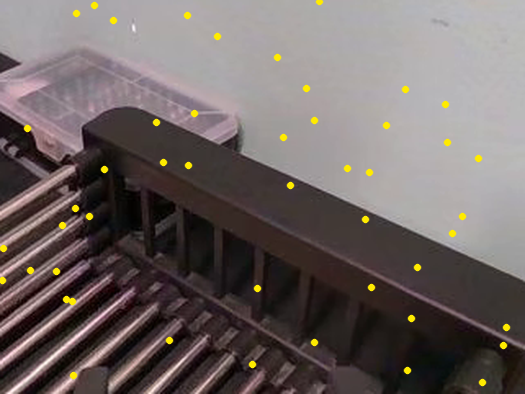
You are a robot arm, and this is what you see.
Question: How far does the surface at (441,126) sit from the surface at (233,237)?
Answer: 11.1 centimetres

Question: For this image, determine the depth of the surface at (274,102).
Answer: 37.5 centimetres

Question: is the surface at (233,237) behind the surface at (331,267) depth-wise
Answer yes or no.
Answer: Yes

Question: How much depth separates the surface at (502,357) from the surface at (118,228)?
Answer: 11.7 centimetres

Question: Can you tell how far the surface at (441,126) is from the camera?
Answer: 31.1 centimetres

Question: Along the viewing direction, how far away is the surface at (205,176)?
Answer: 28.1 centimetres

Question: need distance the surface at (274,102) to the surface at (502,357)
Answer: 20.2 centimetres

